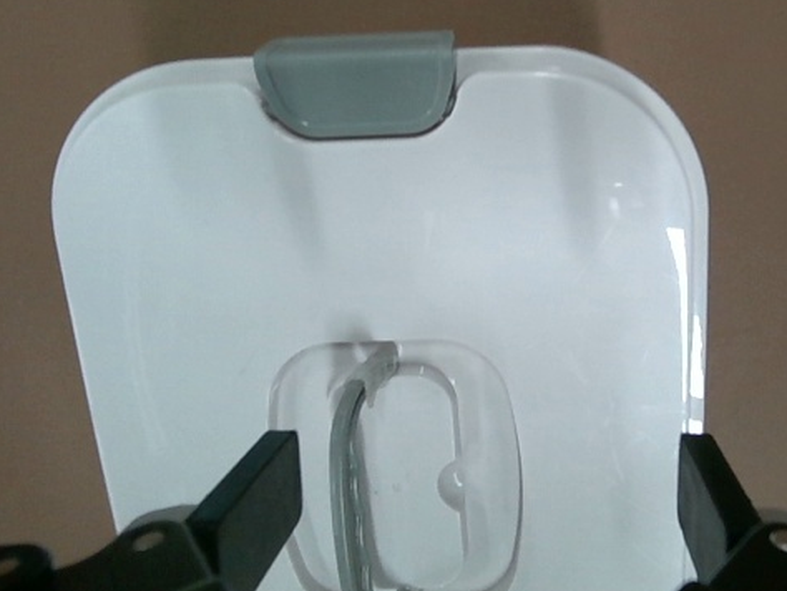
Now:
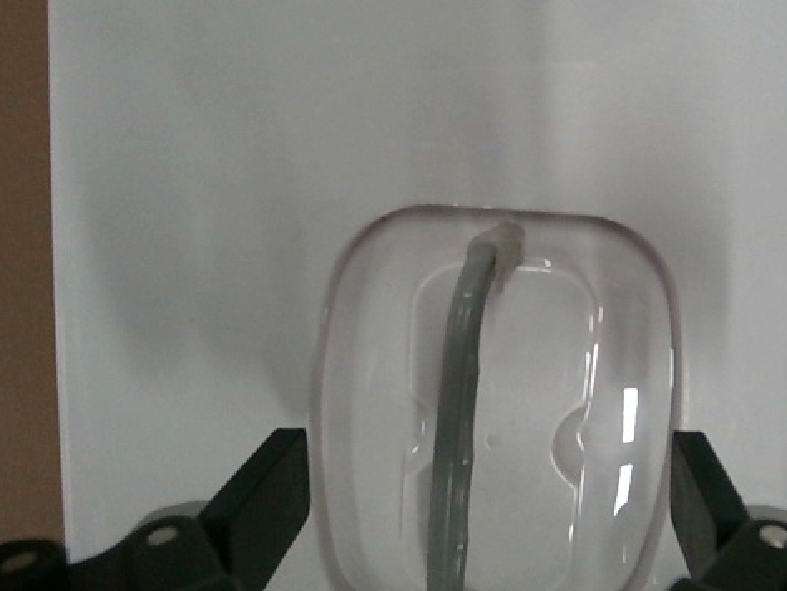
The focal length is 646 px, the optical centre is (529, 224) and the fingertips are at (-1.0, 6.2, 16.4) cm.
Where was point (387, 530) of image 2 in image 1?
[335, 548]
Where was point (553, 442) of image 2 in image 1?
[438, 485]
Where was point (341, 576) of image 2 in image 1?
[311, 579]
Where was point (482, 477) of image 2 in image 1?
[391, 512]
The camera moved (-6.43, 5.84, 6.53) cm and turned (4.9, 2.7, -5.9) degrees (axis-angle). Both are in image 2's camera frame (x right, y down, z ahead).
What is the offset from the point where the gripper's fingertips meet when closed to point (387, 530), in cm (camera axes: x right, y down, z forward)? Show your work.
Same point in image 1: (335, 548)
Lens distortion: small
With the camera's turn undone = (335, 548) rotated by (-4.9, -2.7, 5.9) degrees = (254, 602)
Disparity in x = 254 − 387 = -133 px
Pixels from centre = 254 − 529 = -275 px
Depth = (focal length × move right − pixels from centre × move ahead) / disparity = (646 × (-6.43) − (-275) × 6.53) / (-133) = (-4153.78 − (-1795.75)) / (-133) = -2358.03 / (-133) = 17.7 cm
Right of the camera = (x − centre x) × depth / focal length = (387 − 529) × 17.7 / 646 = -3.9 cm
Down from the camera = (y − centre y) × depth / focal length = (530 − 224) × 17.7 / 646 = 8.4 cm
From the fingertips = (right, down, depth) − fingertips = (-3.9, 8.4, 17.7) − (-1.0, 6.2, 16.4) = (-2.9, 2.2, 1.3) cm
Between the fingers? no
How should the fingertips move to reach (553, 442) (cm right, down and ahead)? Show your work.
Same point in image 1: (438, 485)
Lens distortion: small
With the camera's turn undone = (438, 485) rotated by (-4.9, -2.7, 5.9) degrees = (372, 541)
Disparity in x = 372 − 553 = -181 px
Pixels from centre = 372 − 529 = -157 px
Depth = (focal length × move right − pixels from centre × move ahead) / disparity = (646 × (-6.43) − (-157) × 6.53) / (-181) = (-4153.78 − (-1025.21)) / (-181) = -3128.57 / (-181) = 17.3 cm
Right of the camera = (x − centre x) × depth / focal length = (553 − 529) × 17.3 / 646 = 0.6 cm
Down from the camera = (y − centre y) × depth / focal length = (442 − 224) × 17.3 / 646 = 5.8 cm
From the fingertips = (right, down, depth) − fingertips = (0.6, 5.8, 17.3) − (-1.0, 6.2, 16.4) = (1.6, -0.4, 0.9) cm
Between the fingers? maybe
